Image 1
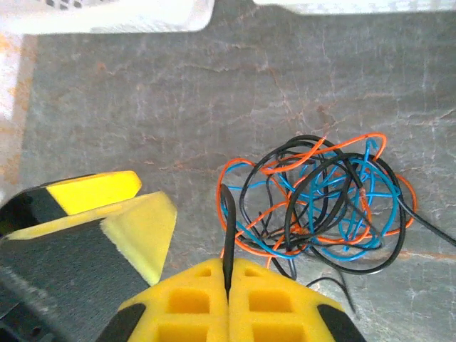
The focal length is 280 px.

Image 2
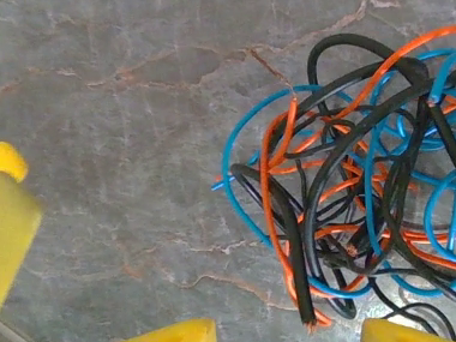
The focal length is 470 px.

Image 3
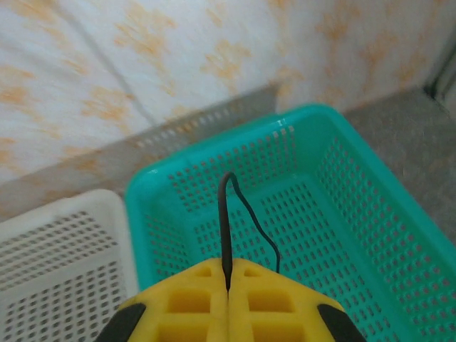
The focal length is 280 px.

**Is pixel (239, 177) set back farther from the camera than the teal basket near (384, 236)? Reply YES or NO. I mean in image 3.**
YES

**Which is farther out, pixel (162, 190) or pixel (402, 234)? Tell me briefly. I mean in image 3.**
Pixel (162, 190) sits farther back.

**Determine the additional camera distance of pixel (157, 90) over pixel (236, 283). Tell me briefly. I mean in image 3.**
24.9 centimetres behind.

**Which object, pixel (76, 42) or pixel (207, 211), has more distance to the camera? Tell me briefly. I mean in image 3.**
pixel (207, 211)

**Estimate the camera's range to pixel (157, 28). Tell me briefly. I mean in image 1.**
Close to 24.7 centimetres.

